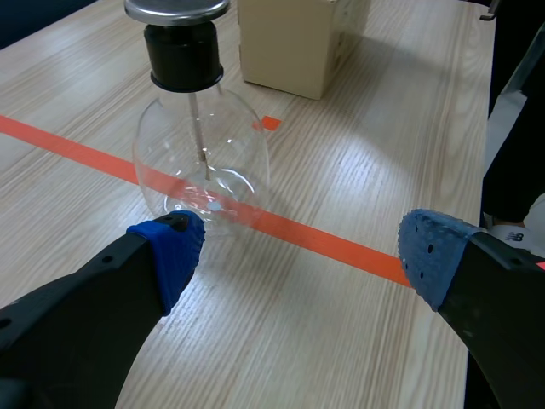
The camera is 22 cm above the table.
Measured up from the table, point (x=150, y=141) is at 8 cm.
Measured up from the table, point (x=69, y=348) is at 14 cm.
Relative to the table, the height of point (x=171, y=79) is 12 cm.
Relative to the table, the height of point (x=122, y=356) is 13 cm.
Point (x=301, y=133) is 0 cm above the table.
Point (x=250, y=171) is 5 cm above the table.
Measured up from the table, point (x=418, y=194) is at 0 cm.
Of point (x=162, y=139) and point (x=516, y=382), point (x=516, y=382) is higher.
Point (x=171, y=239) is 13 cm above the table.
